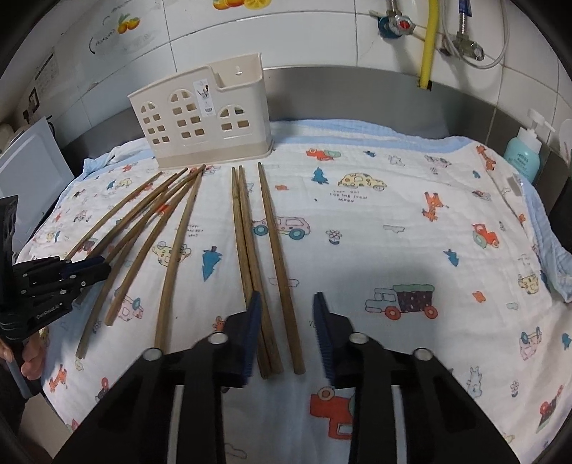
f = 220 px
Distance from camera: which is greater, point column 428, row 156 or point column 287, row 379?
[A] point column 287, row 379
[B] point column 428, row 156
B
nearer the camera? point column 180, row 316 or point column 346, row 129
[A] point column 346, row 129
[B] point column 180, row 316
B
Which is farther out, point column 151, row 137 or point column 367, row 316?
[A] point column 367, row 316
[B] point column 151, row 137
B
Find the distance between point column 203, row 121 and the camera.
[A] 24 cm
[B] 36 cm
A
